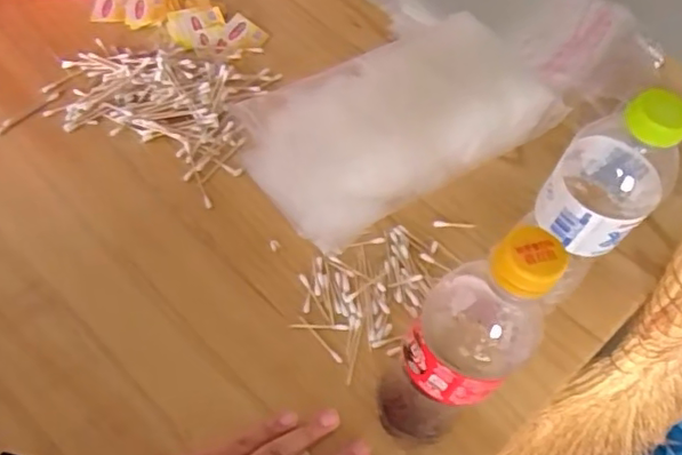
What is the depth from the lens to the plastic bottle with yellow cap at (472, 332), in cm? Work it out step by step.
Edges: (561, 244), (381, 423)
True size across the line of sight ≈ 15.3 cm
Apparent size = √((561 - 381)² + (423 - 244)²) = 254 px
Focal length ≈ 650 px
Distance from the camera = focal length · true size / apparent size = 650 · 15.3 / 254 = 39.2 cm
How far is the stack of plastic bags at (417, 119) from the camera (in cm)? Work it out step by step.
Edges: (263, 193), (509, 50)
True size across the line of sight ≈ 26.2 cm
Apparent size = √((509 - 263)² + (193 - 50)²) = 285 px
Distance from the camera = focal length · true size / apparent size = 650 · 26.2 / 285 = 59.8 cm
